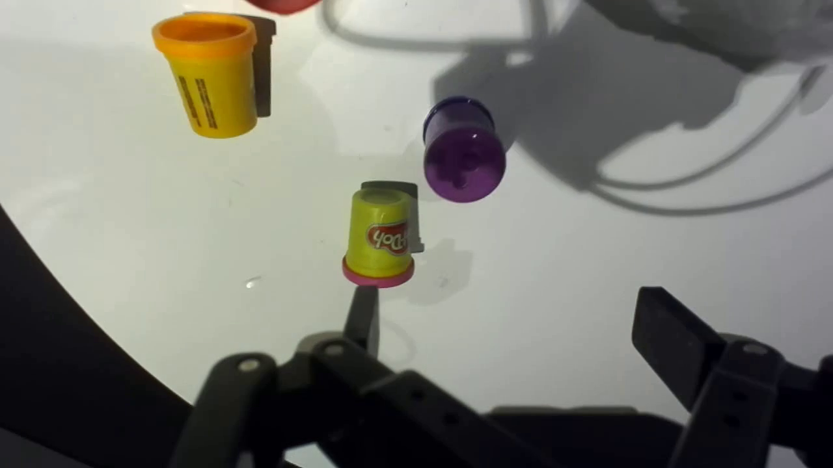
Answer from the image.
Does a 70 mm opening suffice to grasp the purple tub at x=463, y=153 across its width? Yep
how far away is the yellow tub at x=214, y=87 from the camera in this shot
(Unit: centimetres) ~24.8 cm
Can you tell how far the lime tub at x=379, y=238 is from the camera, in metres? ~0.293 m
